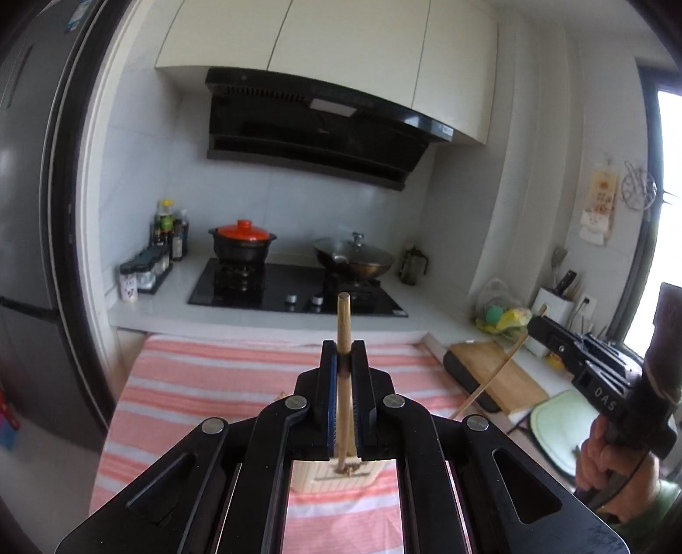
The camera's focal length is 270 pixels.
- Which object, the spot at pixel (443,163) or the spot at pixel (553,166), has more distance to the camera? Format: JSON
- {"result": "spot at pixel (443,163)"}
- Is the spot at pixel (328,415) located more distant from the camera compared to the spot at pixel (489,285)? Format: JSON
- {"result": false}
- depth from camera for the spot at pixel (180,211)
Report lengths in centimeters. Format: JSON
- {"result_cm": 100}
- What's the camera's distance to the spot at pixel (181,307)? Report lengths in centimeters. Format: JSON
- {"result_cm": 69}
- Say the depth of the spot at pixel (428,63). Report lengths in centimeters. Format: JSON
- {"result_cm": 72}
- What's the length of the vector from the spot at pixel (443,163) to the spot at pixel (553,166)? Report lengths in centimeters. Format: JSON
- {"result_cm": 56}
- How far is the spot at pixel (180,211) to the spot at pixel (181,307)? Report lengths in centimeters. Format: JSON
- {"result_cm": 54}
